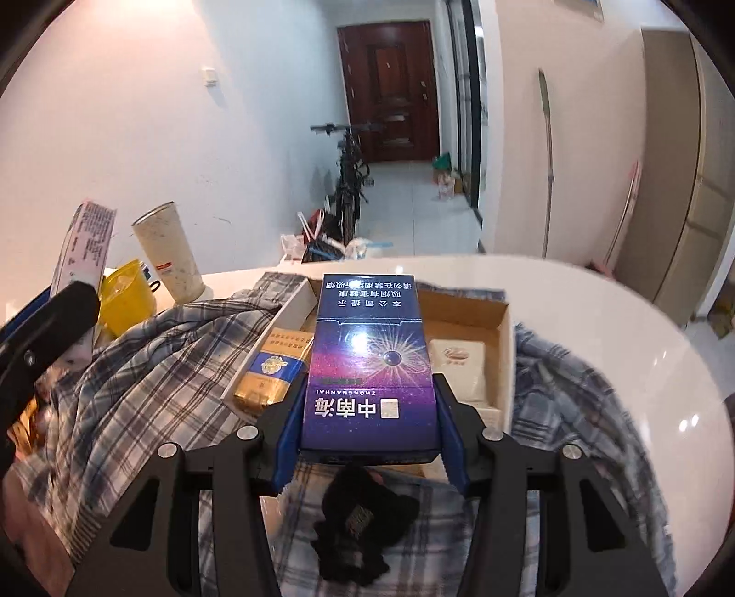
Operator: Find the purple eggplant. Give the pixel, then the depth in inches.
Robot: There isn't a purple eggplant in this view.
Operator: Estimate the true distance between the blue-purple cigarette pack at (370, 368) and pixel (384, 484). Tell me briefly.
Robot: Going straight from the blue-purple cigarette pack at (370, 368) to pixel (384, 484) covers 5.1 in.
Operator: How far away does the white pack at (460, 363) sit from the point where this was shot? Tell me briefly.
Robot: The white pack at (460, 363) appears at a camera distance of 9.3 in.
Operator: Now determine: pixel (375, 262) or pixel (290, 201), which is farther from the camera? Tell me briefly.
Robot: For pixel (375, 262) versus pixel (290, 201), the deeper object is pixel (290, 201).
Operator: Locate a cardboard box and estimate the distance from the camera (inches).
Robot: (504, 321), 10.3 in
